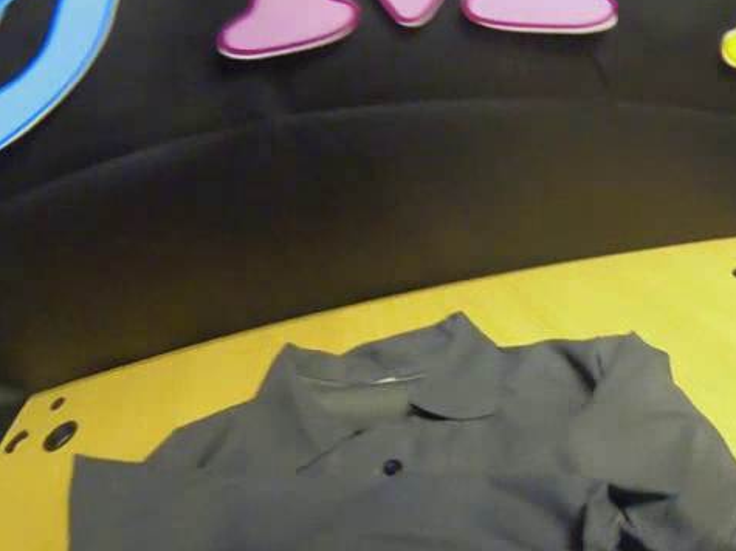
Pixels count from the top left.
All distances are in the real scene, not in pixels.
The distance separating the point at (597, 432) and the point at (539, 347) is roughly 12.4 cm.
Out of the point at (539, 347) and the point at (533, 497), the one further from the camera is the point at (539, 347).
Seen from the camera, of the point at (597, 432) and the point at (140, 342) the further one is the point at (140, 342).
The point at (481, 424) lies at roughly 33.8 cm from the camera.
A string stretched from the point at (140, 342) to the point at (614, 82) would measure 63.6 cm.
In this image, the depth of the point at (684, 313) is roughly 42.6 cm.
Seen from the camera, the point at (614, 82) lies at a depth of 44.8 cm.
